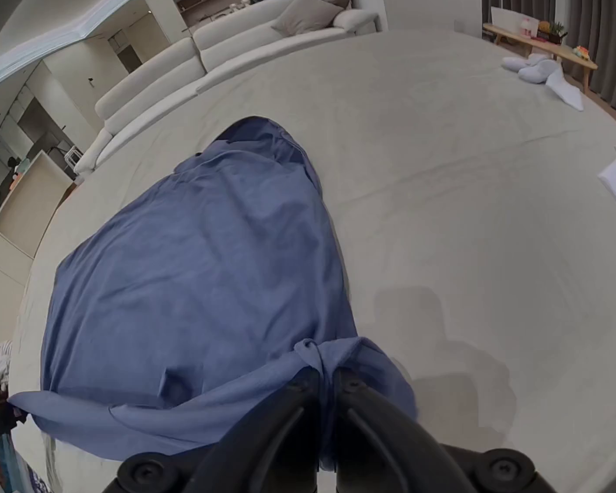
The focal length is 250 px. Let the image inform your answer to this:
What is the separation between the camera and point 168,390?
0.191 meters

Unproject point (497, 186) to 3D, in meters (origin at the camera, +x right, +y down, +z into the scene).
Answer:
(0.195, -0.067, 0.204)

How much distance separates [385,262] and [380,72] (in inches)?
16.87

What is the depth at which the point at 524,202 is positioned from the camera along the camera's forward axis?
18.6 centimetres

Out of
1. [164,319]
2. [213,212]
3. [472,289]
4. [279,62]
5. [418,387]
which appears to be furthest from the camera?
[279,62]

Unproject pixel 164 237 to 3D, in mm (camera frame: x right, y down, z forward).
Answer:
(-191, -15, 297)

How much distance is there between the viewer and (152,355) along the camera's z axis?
21.8 cm

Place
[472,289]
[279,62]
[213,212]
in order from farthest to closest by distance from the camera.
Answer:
[279,62] > [213,212] > [472,289]

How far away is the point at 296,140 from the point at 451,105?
0.239 metres

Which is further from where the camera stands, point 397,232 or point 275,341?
point 397,232

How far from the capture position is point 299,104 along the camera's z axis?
1.324 feet

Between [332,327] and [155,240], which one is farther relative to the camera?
[155,240]

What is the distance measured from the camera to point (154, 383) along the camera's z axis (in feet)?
0.660

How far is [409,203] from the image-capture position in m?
0.225

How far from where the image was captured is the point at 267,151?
0.310 meters

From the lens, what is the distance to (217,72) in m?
1.467

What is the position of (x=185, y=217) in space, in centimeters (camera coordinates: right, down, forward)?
(-15.8, -3.9, 29.9)

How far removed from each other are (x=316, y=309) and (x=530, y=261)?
0.633ft

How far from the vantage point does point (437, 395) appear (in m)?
0.136

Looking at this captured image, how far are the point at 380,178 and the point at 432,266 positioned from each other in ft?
0.369

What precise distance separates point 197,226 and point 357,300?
0.679ft

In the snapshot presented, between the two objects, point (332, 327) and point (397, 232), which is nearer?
point (332, 327)

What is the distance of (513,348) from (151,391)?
1.097ft
